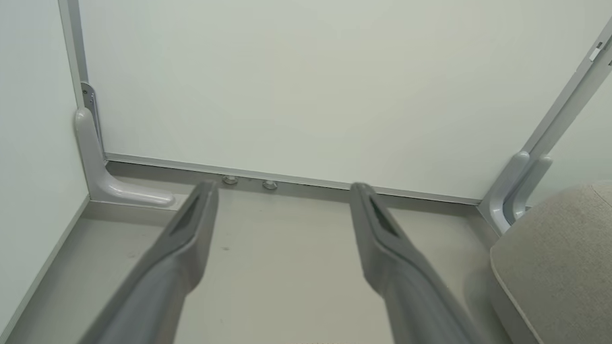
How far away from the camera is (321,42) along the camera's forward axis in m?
0.59

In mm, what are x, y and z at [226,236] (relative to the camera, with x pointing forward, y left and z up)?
(679, 169, -137)

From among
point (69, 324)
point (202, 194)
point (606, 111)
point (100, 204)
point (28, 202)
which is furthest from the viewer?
point (606, 111)

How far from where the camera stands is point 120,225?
631 millimetres

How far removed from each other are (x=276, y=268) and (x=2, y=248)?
1.444 feet

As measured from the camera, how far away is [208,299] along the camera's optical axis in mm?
558

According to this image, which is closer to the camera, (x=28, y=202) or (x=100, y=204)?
(x=28, y=202)

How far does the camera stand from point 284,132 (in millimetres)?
693

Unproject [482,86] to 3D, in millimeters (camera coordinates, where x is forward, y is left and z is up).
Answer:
(685, -354, 172)

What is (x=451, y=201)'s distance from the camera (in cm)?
87.3

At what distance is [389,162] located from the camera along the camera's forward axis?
0.77 m

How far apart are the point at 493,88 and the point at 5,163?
82.0 centimetres

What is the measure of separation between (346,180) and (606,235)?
45.4 centimetres

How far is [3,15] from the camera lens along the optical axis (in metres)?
0.30

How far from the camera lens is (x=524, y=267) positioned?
0.57 m

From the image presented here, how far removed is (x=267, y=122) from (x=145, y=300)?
24.55 inches
